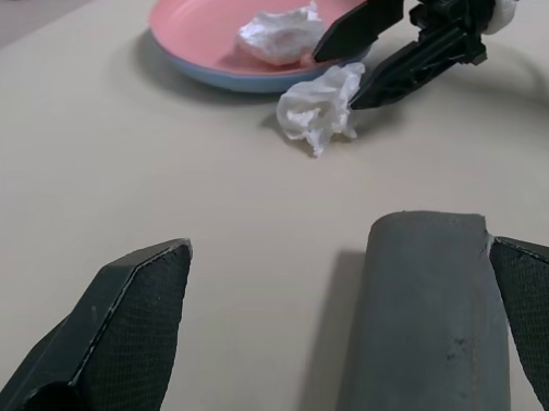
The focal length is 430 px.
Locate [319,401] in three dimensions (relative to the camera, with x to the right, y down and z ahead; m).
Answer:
(0.019, 0.081, 0.173)

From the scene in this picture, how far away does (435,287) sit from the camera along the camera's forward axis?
167 mm

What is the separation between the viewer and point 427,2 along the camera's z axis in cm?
26.4

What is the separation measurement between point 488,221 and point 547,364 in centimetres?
17.2

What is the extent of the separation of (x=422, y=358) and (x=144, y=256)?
110mm

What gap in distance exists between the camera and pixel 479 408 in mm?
135

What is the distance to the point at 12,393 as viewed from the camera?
58 millimetres

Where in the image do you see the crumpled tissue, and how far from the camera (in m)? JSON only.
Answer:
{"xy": [321, 113], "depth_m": 0.292}

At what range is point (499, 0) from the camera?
251 mm

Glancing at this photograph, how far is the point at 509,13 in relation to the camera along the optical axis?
25.6 centimetres

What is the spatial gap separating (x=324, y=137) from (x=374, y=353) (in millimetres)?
166

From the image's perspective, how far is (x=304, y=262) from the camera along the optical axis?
222 millimetres

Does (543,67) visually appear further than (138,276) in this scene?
Yes

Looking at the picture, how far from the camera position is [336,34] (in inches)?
12.19

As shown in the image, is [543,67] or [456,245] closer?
[456,245]

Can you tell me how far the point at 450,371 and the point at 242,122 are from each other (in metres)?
0.220

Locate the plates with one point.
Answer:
(226, 35)

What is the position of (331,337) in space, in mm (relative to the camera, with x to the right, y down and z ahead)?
(26, 60, 192)

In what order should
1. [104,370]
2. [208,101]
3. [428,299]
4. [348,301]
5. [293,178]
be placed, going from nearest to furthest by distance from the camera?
[104,370] → [428,299] → [348,301] → [293,178] → [208,101]
